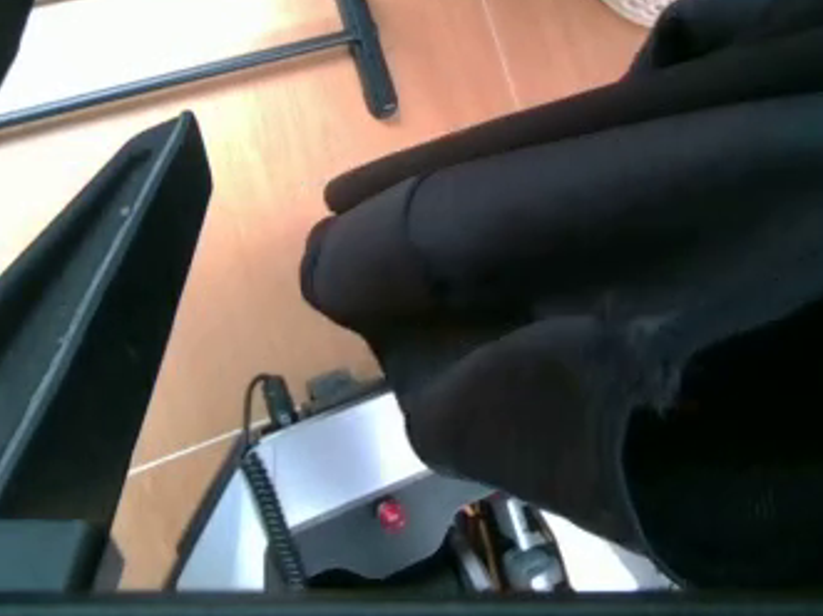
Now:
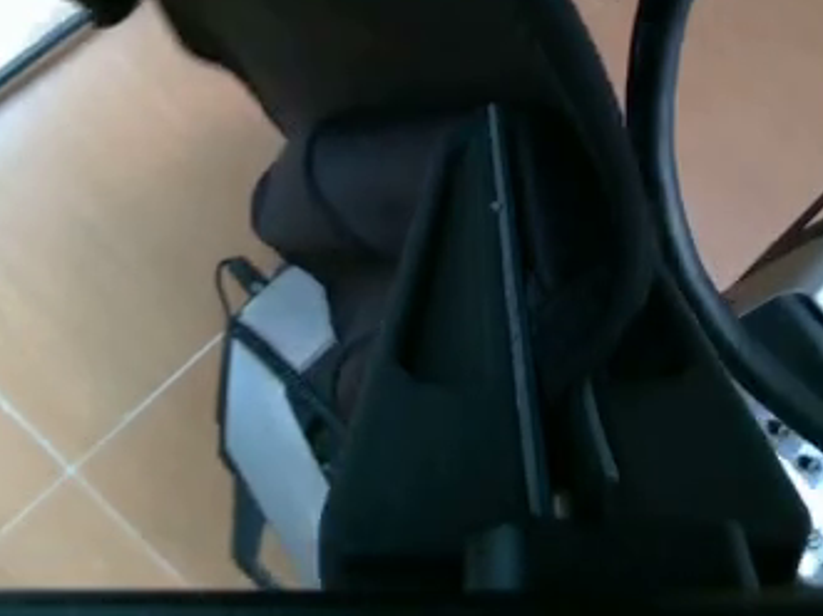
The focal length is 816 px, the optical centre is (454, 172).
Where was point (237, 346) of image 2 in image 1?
[240, 476]
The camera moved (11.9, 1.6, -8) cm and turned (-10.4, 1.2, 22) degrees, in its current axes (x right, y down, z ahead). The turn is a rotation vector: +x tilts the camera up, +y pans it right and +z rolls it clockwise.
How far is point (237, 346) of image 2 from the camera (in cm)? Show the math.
Same point in image 1: (240, 476)
Lens distortion: small
Without the rotation = (240, 476) rotated by (10.4, -1.2, -22) degrees = (330, 377)
Disparity in x = 330 - 237 = 93 px
Pixels from centre = 330 - 454 = -124 px
Depth = (focal length · move right - pixels from centre · move ahead) / disparity = (816 · 11.9 - (-124) · (-8)) / 93 = (9710.4 - 992) / 93 = 8718.4 / 93 = 93.7 cm
